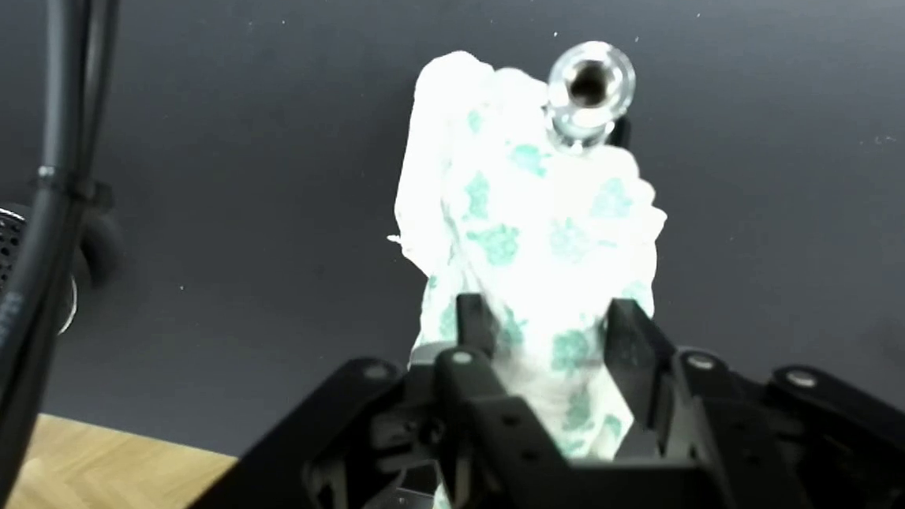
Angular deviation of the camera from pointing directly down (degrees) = 19
